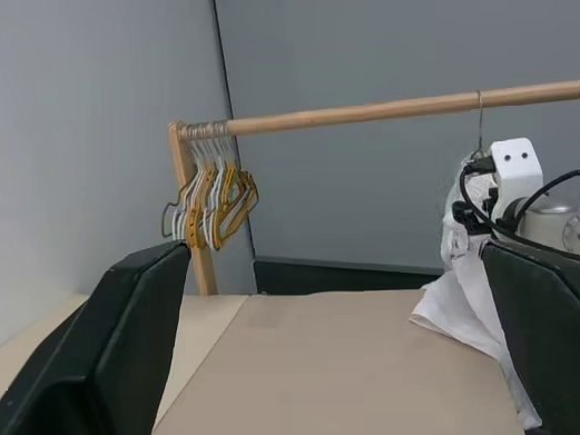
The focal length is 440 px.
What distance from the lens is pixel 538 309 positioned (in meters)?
0.080

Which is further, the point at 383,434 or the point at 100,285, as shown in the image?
the point at 383,434

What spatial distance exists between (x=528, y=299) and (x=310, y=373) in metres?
0.487

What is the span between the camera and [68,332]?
0.065 m

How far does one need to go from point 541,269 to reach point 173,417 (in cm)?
49.1

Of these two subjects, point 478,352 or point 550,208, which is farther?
point 478,352

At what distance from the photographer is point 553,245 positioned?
40.3 centimetres

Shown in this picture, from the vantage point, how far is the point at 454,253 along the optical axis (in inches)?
22.50

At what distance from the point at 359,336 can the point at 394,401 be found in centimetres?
14.3

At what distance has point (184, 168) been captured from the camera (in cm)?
76.1

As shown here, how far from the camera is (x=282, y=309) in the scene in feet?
2.352

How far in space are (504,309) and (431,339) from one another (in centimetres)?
51.8

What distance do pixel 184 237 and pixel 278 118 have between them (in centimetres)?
24.3

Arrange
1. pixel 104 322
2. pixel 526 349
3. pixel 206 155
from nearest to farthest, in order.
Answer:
1. pixel 104 322
2. pixel 526 349
3. pixel 206 155

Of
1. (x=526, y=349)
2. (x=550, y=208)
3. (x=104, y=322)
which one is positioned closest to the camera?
(x=104, y=322)

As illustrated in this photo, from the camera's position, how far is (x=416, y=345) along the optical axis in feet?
1.858

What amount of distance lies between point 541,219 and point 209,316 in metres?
0.515

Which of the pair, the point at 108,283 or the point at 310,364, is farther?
the point at 310,364

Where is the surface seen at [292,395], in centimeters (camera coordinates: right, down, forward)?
(0.2, 20.7, 49.7)

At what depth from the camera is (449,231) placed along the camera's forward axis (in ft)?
1.870

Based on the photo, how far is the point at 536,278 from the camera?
0.266ft

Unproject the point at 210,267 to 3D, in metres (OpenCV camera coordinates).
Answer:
(-0.147, 0.093, 0.807)

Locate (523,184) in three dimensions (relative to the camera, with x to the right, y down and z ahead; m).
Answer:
(0.225, -0.032, 0.415)
